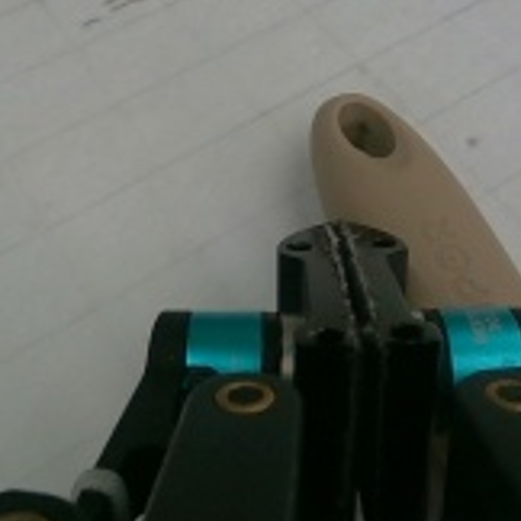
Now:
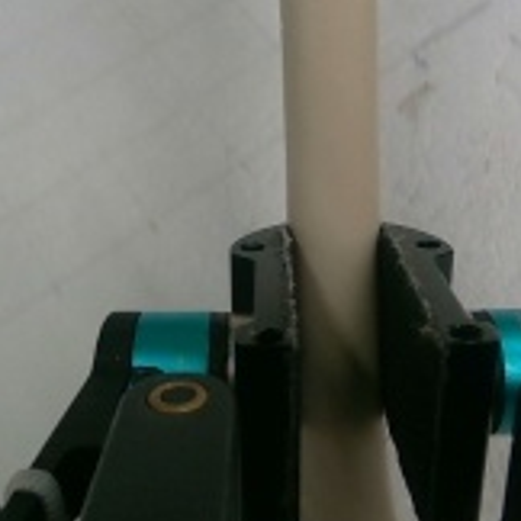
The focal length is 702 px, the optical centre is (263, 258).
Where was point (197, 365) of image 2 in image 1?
on the gripper
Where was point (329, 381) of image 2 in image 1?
moved
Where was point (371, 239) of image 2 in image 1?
moved
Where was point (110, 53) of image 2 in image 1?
out of view
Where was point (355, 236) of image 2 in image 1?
moved
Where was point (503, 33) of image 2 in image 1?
out of view
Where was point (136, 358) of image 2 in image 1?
on the gripper
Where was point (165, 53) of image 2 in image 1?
out of view
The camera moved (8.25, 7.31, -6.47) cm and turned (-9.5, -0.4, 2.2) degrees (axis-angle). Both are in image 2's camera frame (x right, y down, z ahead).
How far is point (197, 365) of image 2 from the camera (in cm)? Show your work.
In image 1: it moves with the camera, so can't triangulate
Depth by eye: about 7.7 cm
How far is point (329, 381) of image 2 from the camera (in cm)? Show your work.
In image 1: it moved, so can't triangulate
Depth by eye: about 9.2 cm
